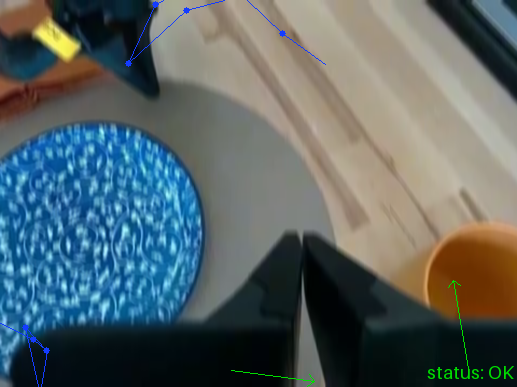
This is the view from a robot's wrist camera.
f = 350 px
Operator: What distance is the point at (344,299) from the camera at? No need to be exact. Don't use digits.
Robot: seven centimetres
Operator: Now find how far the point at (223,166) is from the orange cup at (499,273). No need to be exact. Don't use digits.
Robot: twenty-two centimetres
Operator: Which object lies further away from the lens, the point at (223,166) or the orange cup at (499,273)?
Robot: the point at (223,166)
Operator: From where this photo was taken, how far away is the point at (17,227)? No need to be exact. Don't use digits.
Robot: thirty centimetres
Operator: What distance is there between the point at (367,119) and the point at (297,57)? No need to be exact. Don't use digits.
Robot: nine centimetres
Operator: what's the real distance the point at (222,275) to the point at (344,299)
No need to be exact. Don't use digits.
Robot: twenty-three centimetres
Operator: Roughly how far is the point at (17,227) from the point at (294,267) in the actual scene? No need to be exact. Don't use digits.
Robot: thirty-one centimetres
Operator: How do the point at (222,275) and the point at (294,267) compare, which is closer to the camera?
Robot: the point at (294,267)
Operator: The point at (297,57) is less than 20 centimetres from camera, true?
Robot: no
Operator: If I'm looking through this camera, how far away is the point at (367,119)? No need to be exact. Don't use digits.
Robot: thirty-two centimetres
